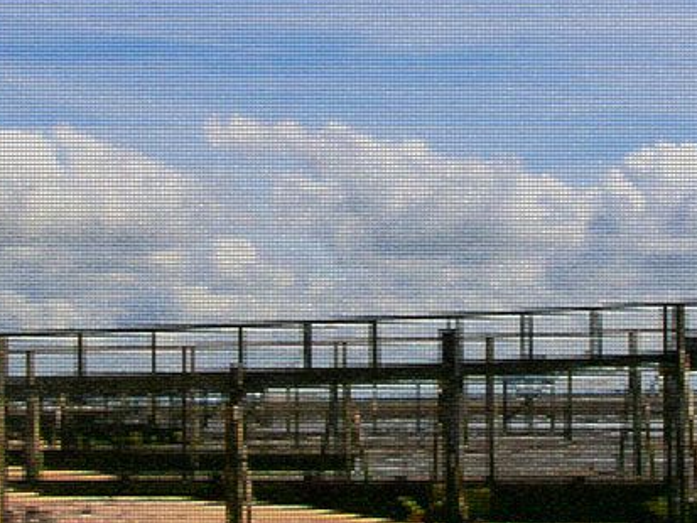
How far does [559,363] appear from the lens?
22.9 metres

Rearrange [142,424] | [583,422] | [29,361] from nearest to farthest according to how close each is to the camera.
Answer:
1. [29,361]
2. [142,424]
3. [583,422]

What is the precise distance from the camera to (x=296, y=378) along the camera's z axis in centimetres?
2426

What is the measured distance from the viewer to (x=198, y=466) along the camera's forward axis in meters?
31.1

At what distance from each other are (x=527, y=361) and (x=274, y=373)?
13.7 ft

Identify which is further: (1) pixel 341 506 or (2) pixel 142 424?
(2) pixel 142 424

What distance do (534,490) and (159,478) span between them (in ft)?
25.1

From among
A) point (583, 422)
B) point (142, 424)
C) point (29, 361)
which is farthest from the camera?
point (583, 422)

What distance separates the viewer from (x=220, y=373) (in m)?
24.0

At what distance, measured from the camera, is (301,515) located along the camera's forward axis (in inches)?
1090

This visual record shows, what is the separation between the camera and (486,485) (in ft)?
90.3

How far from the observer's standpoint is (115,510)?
88.8ft

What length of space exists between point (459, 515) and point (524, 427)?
47.1 metres

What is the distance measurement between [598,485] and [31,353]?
407 inches

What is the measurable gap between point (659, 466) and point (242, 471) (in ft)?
68.0

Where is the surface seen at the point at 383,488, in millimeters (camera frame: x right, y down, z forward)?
(667, 4264, 28036)

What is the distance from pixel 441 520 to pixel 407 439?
34218 mm

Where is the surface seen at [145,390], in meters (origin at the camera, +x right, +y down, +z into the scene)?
(-3.35, 2.14, 24.88)

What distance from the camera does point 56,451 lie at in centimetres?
3234

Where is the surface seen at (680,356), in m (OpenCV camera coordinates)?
(4.95, 1.42, 22.15)

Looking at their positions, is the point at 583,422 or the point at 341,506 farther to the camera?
the point at 583,422

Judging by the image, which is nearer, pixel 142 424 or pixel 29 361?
pixel 29 361

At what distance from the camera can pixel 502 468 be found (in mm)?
42132
